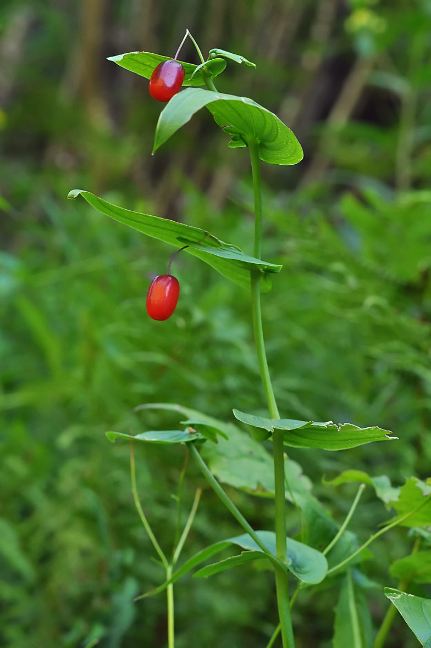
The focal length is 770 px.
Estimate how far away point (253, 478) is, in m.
0.27
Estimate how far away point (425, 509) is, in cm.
23.6
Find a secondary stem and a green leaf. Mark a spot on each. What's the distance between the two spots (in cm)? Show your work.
Secondary stem: at (141, 511), depth ~ 22.8 cm
Green leaf: at (186, 236), depth ~ 20.7 cm
Gap in the image plane ~ 8.1 cm
Depth gap = 22.8 - 20.7 = 2.1 cm
Total distance = sqrt(gap in the image plane**2 + depth gap**2) = sqrt(8.1**2 + 2.1**2) = 8.4 cm
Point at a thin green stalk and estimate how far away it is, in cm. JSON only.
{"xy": [256, 288], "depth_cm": 21.5}
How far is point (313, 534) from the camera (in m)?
0.25
